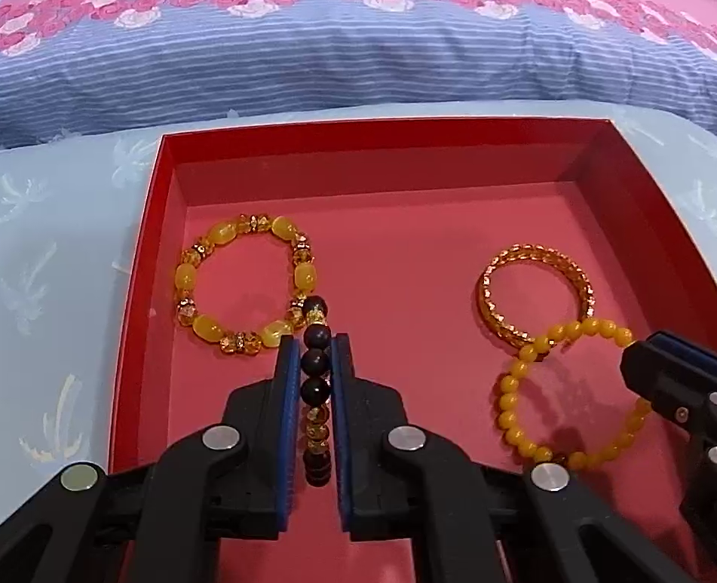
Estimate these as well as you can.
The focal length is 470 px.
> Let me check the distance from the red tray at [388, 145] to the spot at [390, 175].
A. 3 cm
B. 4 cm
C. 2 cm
C. 2 cm
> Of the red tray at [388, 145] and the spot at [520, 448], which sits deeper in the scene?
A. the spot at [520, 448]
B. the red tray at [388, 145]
B. the red tray at [388, 145]
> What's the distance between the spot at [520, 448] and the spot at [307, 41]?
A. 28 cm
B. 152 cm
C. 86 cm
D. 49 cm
A. 28 cm
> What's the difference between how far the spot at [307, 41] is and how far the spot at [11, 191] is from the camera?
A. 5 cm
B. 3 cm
A. 5 cm
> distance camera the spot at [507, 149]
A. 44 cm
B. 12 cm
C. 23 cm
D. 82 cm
C. 23 cm
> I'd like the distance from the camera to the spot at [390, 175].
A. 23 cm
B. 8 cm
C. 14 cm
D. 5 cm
A. 23 cm
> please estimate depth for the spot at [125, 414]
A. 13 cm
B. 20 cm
A. 13 cm
